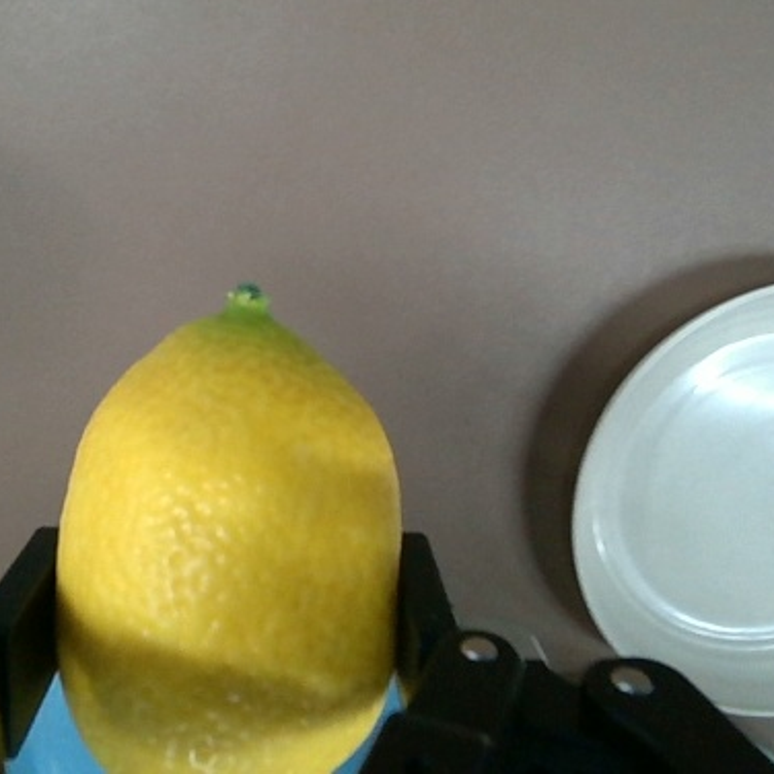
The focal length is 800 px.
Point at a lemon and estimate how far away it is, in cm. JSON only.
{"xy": [229, 525], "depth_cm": 11.9}
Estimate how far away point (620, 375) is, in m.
0.344
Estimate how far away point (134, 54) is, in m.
0.312
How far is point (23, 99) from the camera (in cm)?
31.4
